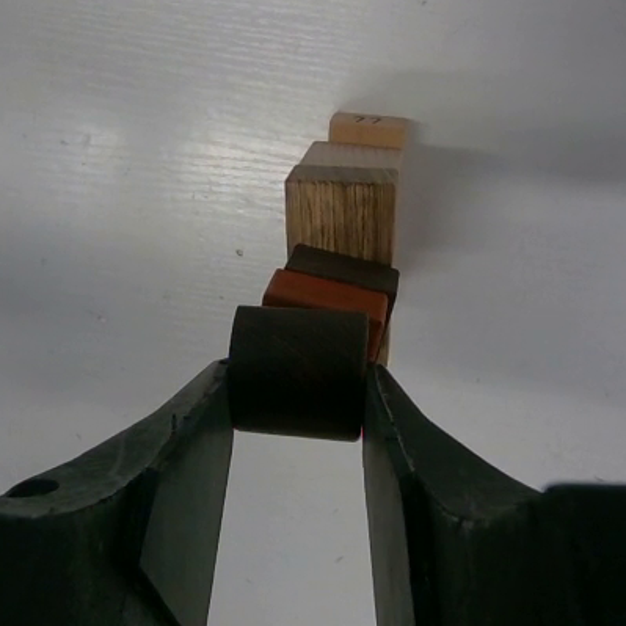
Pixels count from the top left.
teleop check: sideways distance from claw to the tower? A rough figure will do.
Right: 1 cm.
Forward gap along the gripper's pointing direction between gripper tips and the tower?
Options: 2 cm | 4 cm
4 cm
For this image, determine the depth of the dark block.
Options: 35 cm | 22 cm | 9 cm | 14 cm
14 cm
